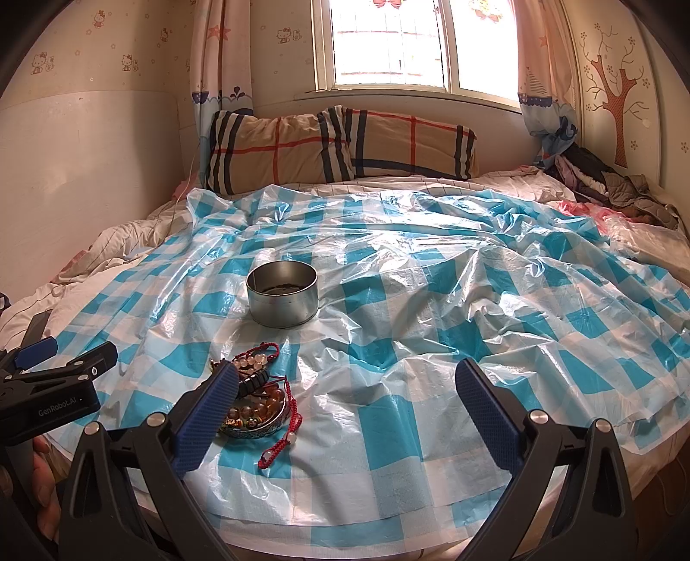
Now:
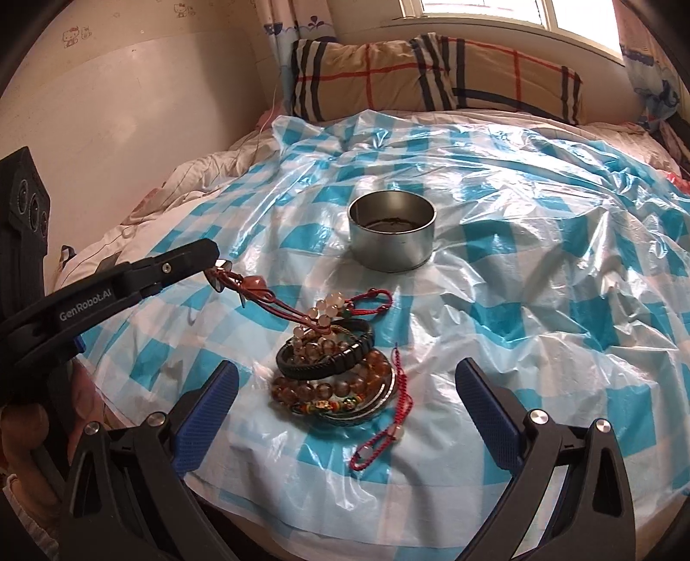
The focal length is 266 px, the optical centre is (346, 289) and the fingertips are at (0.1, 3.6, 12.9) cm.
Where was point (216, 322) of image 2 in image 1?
[144, 371]
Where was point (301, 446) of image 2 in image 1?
[219, 455]
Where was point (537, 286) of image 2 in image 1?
[405, 323]
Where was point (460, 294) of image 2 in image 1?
[338, 338]
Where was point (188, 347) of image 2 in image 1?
[122, 390]
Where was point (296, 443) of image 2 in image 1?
[215, 453]
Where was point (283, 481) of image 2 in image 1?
[208, 481]
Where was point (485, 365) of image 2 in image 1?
[356, 383]
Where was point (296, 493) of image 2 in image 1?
[219, 489]
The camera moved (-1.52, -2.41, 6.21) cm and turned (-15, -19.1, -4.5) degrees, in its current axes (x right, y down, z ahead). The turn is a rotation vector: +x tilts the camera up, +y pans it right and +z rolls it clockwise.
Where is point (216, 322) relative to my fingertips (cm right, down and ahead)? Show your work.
In image 1: (144, 371)
Lens distortion: too large to triangulate
Depth ≈ 22.0 cm
Right of the camera ≈ -11.9 cm
Down from the camera ≈ 3.0 cm
From the fingertips = (right, down, depth) - fingertips = (-11.9, 3.0, 22.0) - (0.1, 3.6, 12.9) = (-12.0, -0.6, 9.1) cm
Between the fingers? no
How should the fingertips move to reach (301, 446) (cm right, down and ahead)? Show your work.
In image 1: (219, 455)
Lens distortion: too large to triangulate
Depth ≈ 13.8 cm
Right of the camera ≈ -2.7 cm
Down from the camera ≈ 9.4 cm
From the fingertips = (right, down, depth) - fingertips = (-2.7, 9.4, 13.8) - (0.1, 3.6, 12.9) = (-2.8, 5.8, 0.9) cm
Between the fingers? no
